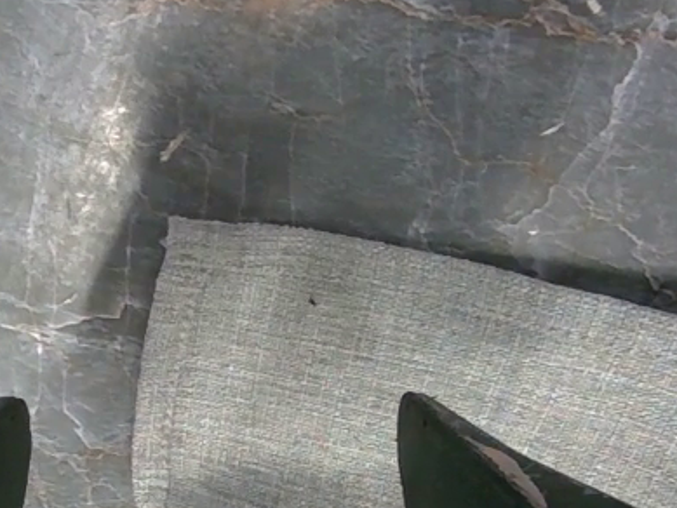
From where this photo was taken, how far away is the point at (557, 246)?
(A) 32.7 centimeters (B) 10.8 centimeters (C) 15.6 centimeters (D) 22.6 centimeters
(C) 15.6 centimeters
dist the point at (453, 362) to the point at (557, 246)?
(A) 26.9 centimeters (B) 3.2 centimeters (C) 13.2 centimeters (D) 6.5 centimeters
(B) 3.2 centimeters
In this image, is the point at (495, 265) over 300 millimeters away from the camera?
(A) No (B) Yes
(A) No
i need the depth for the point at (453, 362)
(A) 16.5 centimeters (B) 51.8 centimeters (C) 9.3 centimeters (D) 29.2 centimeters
(A) 16.5 centimeters
